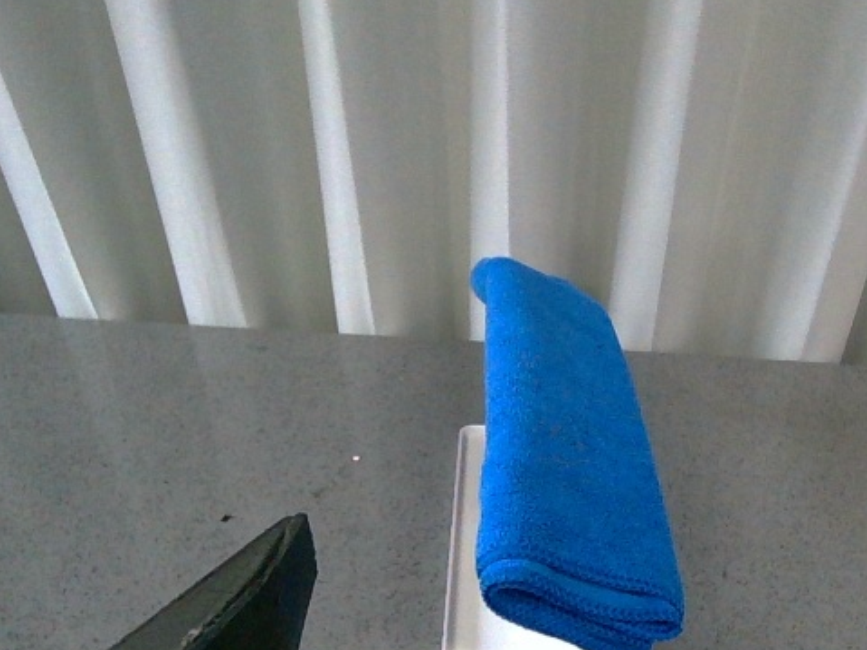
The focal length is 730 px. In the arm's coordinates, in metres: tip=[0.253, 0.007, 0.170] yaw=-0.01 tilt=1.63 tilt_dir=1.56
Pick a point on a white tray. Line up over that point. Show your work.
White tray: at (466, 602)
Where the gripper would land: below the image
Offset right in the image ≈ -0.043 m
Offset up in the image ≈ 0.262 m
Image right, in the arm's axes = (cos(yaw), sin(yaw)) = (cos(-0.01), sin(-0.01)) = (1.000, -0.010)
Image up, in the arm's axes = (-sin(yaw), cos(yaw)) = (0.010, 1.000)
Move = offset right × image right + offset up × image up = -0.043 × (1.000, -0.010) + 0.262 × (0.010, 1.000) = (-0.040, 0.262) m
Target = tip + move = (0.253, 0.007) + (-0.040, 0.262) = (0.213, 0.269) m
Length of the move = √((-0.040)² + 0.262²) = 0.265 m
Lined up before moving (within 0.02 m)? 0.265 ≥ 0.02, so no
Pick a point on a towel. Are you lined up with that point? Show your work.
Towel: at (571, 457)
Where the gripper would land: below the image
Offset right in the image ≈ 0.014 m
Offset up in the image ≈ 0.231 m
Image right, in the arm's axes = (cos(yaw), sin(yaw)) = (cos(-0.01), sin(-0.01)) = (1.000, -0.010)
Image up, in the arm's axes = (-sin(yaw), cos(yaw)) = (0.010, 1.000)
Move = offset right × image right + offset up × image up = 0.014 × (1.000, -0.010) + 0.231 × (0.010, 1.000) = (0.016, 0.231) m
Target = tip + move = (0.253, 0.007) + (0.016, 0.231) = (0.269, 0.238) m
Length of the move = √(0.016² + 0.231²) = 0.232 m
Lined up (within 0.02 m)? 0.232 ≥ 0.02, so no
